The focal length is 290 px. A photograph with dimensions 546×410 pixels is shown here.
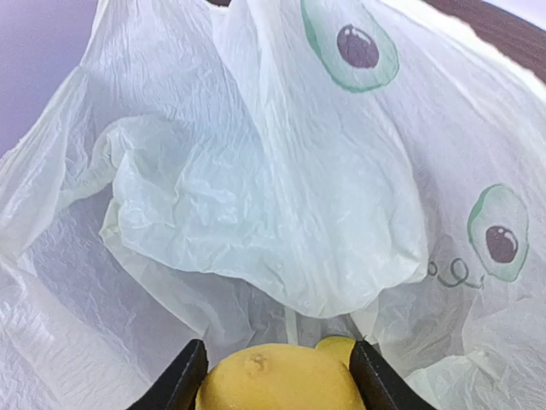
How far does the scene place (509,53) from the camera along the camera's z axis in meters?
0.264

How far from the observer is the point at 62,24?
349 mm

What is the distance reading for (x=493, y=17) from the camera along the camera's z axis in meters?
0.288

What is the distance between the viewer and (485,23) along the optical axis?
0.287m

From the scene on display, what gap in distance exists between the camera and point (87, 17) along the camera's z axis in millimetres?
379

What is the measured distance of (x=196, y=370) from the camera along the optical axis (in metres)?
0.078

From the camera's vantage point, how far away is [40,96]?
38.3 cm

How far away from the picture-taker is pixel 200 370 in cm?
8.0
